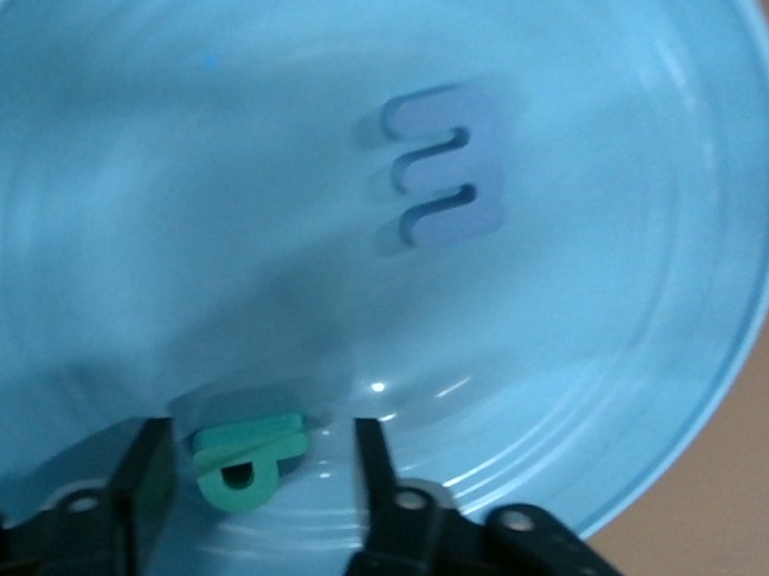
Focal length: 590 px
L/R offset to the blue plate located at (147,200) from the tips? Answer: left 23mm
